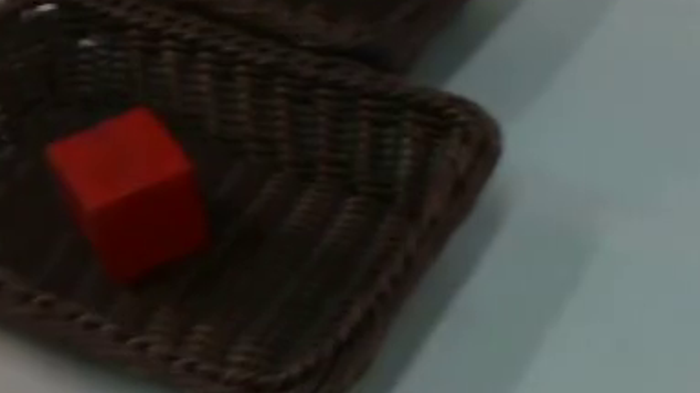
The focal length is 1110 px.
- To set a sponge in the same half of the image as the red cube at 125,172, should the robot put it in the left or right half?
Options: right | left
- left
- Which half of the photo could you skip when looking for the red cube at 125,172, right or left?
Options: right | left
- right
